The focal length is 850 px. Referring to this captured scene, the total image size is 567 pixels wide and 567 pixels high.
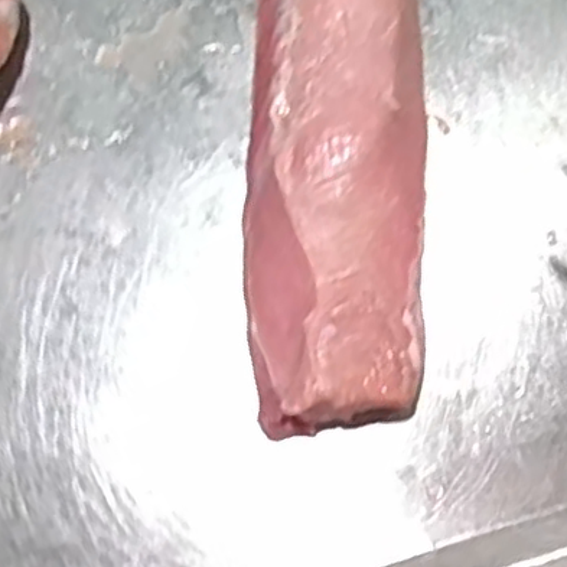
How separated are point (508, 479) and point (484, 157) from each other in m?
0.235

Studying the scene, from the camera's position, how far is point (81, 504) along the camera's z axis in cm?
58.8

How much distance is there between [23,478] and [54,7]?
1.141ft

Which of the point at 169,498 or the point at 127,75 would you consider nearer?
the point at 169,498

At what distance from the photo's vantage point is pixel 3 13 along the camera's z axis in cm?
64.2

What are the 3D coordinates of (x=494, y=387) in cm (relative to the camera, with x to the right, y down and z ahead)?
(14.8, 7.3, 58.2)

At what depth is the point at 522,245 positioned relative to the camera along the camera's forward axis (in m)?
0.602

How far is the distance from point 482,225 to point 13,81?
0.363 metres

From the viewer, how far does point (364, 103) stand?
577 mm

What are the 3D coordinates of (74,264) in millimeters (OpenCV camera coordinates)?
(-146, -12, 633)

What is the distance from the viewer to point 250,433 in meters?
0.596

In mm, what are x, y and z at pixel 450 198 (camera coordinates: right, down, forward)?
(123, -62, 615)

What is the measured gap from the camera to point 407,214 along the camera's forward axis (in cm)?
57.5

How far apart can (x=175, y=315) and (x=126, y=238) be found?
0.219 feet

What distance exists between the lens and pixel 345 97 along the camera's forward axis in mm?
580

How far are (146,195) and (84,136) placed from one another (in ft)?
0.214

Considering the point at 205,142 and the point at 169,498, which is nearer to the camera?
the point at 169,498

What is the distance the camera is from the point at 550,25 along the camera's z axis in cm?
64.5

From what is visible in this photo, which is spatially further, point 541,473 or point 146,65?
point 146,65

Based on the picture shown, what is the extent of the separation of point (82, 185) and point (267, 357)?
7.73 inches

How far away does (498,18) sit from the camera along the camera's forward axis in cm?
64.8
